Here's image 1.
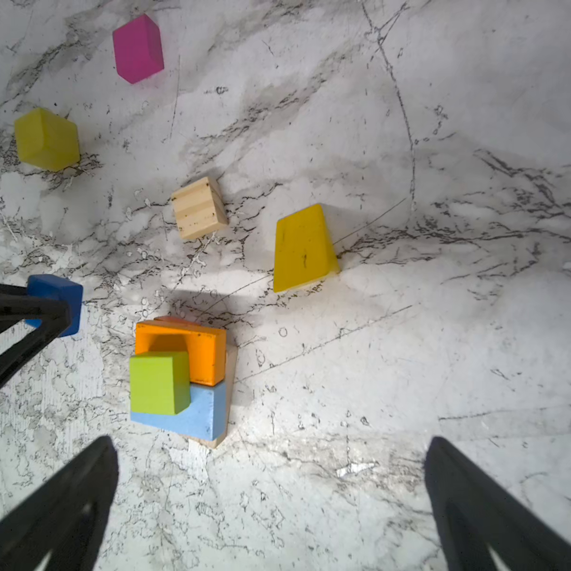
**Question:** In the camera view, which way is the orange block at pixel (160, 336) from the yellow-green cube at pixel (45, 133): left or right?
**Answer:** right

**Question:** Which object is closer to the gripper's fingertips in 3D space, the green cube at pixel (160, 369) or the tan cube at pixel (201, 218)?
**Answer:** the green cube

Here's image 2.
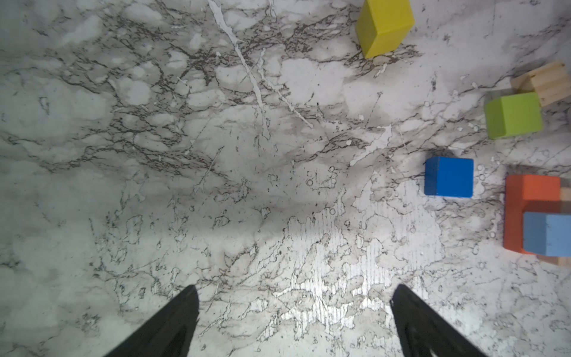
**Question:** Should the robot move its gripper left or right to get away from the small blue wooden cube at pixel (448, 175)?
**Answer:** left

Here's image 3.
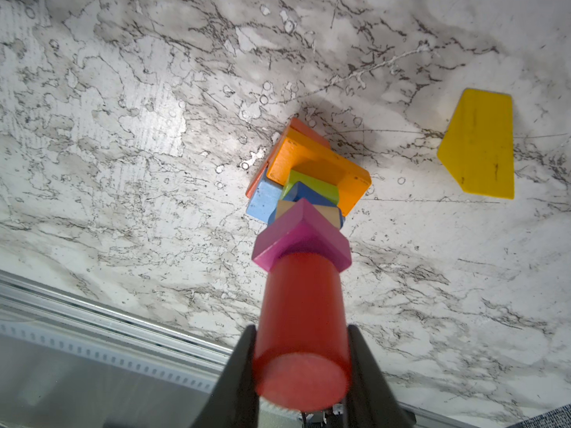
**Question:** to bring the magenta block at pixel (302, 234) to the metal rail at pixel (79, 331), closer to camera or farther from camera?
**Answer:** farther

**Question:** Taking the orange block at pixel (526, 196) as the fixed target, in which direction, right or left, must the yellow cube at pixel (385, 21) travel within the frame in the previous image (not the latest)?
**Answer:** right

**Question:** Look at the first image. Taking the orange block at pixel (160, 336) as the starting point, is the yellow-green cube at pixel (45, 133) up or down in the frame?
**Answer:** up

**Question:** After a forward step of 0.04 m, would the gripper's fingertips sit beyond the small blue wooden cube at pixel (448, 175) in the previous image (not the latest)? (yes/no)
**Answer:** no

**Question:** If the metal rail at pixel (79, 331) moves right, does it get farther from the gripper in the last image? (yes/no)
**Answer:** no

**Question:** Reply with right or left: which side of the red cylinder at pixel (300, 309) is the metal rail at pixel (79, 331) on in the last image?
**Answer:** left

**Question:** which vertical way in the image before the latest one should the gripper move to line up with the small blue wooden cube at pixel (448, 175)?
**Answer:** up

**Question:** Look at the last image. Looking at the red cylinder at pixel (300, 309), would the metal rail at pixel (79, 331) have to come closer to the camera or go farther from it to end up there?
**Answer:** closer

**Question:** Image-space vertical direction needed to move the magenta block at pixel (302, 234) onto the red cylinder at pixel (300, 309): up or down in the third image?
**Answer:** down

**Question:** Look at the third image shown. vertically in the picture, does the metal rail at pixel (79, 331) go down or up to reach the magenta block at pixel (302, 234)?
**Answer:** up

